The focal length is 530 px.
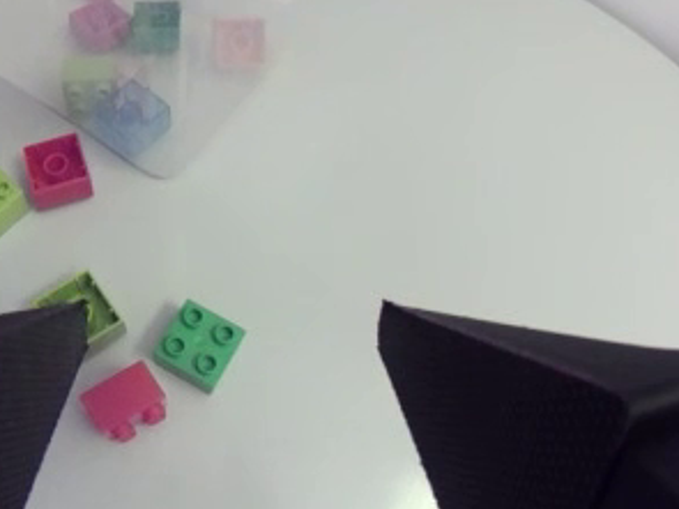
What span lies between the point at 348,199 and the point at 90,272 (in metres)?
0.152

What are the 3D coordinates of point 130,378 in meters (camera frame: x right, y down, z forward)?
(-0.084, 0.054, 0.201)

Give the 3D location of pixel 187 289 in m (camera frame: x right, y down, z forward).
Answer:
(-0.076, 0.018, 0.257)

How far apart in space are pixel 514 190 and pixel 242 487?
0.253 metres

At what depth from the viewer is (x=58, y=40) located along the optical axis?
204 millimetres

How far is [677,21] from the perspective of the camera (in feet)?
1.668

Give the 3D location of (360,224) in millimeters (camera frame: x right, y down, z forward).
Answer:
(12, -17, 301)

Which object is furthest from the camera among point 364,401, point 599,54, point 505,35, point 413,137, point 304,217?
point 599,54

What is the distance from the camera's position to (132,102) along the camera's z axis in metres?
0.223

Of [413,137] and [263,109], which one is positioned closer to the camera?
[263,109]

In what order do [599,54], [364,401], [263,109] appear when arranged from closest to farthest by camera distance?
1. [364,401]
2. [263,109]
3. [599,54]

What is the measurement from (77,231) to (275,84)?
0.528ft

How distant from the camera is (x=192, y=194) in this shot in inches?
11.01

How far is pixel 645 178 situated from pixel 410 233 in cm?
25.3

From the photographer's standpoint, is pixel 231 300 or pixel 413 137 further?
pixel 413 137

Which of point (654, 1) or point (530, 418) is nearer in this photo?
point (530, 418)

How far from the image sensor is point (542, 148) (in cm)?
37.5

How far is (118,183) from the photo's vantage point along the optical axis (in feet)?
0.885

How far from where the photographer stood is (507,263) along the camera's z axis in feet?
1.045

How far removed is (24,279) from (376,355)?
0.608ft

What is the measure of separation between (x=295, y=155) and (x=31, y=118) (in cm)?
16.6

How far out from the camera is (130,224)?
0.262 meters

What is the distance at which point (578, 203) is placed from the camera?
0.361 meters
